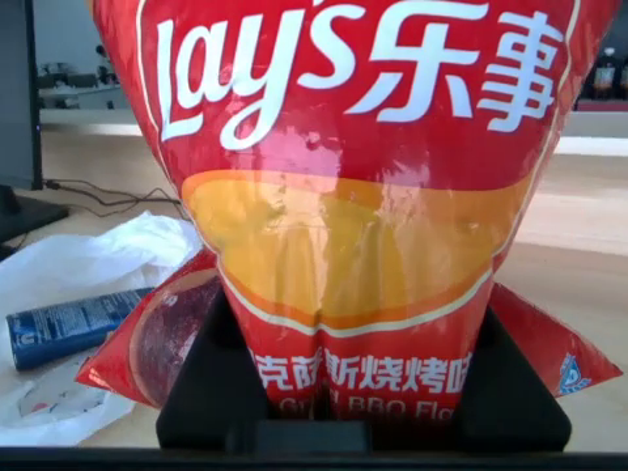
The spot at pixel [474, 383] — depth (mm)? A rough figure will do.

About 75 mm.

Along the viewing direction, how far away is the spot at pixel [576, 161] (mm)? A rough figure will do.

Roughly 476 mm from the viewpoint.

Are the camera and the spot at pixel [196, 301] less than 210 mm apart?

Yes.

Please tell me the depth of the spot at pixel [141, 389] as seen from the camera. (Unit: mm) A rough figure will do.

96 mm, roughly.

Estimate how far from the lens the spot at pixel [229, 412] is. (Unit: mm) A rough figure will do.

That's 68 mm.

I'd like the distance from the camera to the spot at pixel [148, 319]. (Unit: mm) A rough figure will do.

About 96 mm.

